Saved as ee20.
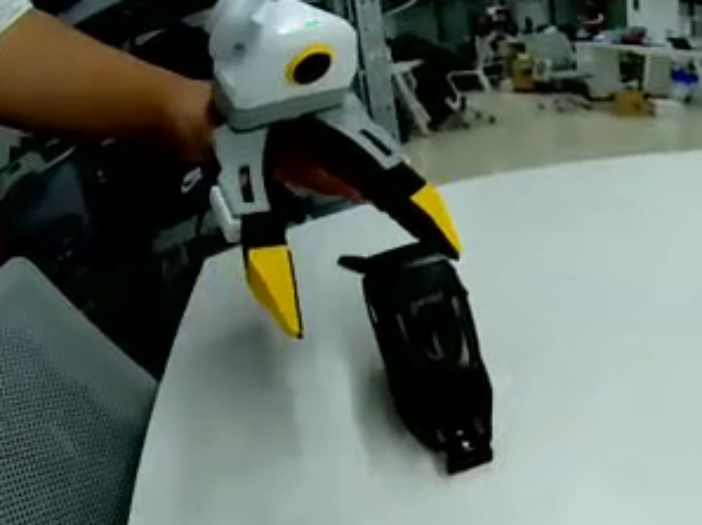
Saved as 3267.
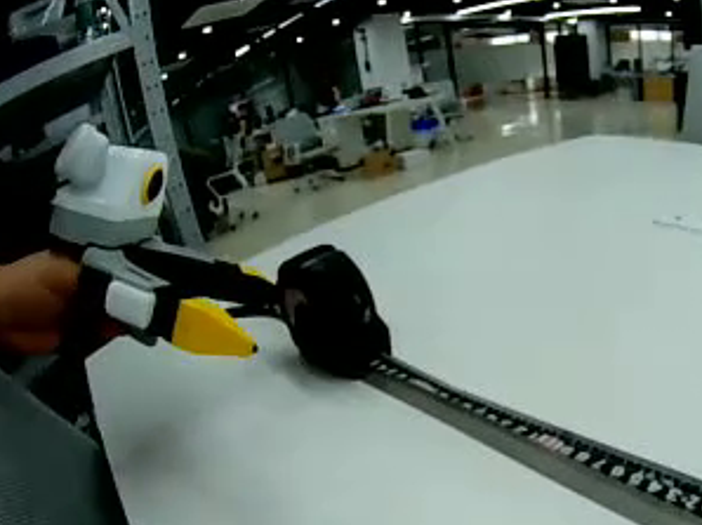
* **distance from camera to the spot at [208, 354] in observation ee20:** 0.412 m
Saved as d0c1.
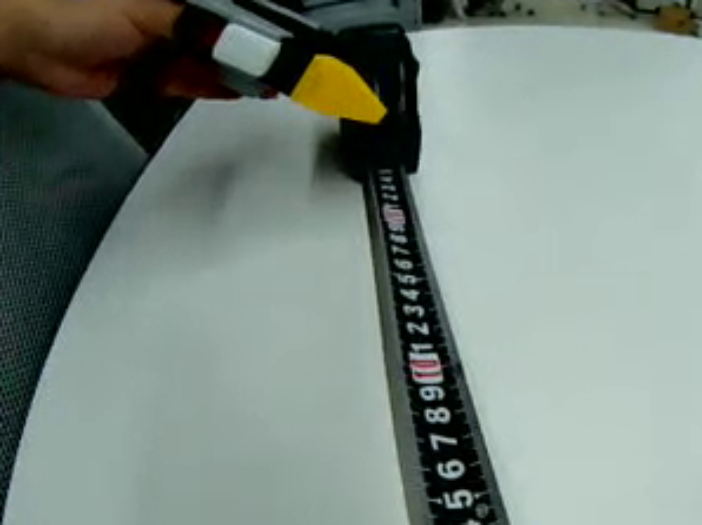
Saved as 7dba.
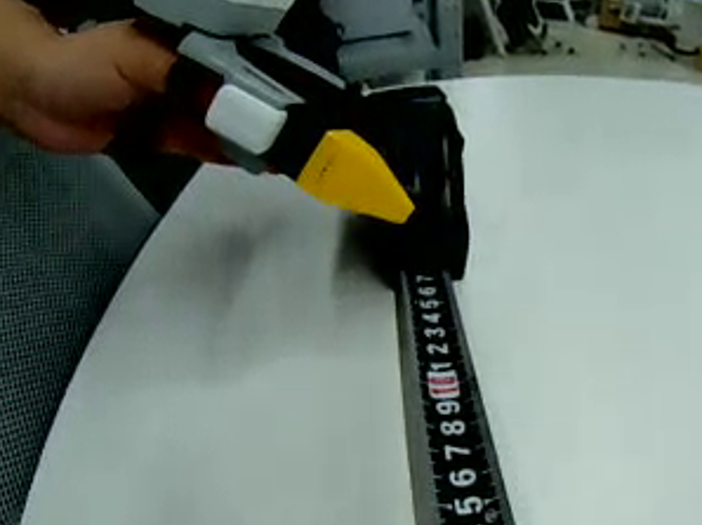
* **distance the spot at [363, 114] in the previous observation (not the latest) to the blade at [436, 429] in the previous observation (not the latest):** 0.185 m
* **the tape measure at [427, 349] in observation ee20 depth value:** 0.235 m
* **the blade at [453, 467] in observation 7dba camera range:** 0.140 m
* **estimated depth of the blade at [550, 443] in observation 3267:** 0.217 m
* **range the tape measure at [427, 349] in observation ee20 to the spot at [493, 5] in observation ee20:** 6.458 m
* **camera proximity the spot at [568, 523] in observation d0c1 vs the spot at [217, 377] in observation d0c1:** the spot at [568, 523] in observation d0c1
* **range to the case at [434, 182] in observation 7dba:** 0.236 m
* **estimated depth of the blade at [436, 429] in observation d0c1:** 0.148 m
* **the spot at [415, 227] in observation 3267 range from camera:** 0.663 m
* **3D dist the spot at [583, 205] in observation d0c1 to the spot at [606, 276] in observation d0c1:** 0.063 m
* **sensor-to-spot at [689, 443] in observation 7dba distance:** 0.134 m
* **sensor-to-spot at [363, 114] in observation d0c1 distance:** 0.273 m
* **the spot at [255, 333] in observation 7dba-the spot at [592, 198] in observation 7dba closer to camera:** the spot at [255, 333] in observation 7dba
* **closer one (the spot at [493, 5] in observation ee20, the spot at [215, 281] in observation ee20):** the spot at [215, 281] in observation ee20
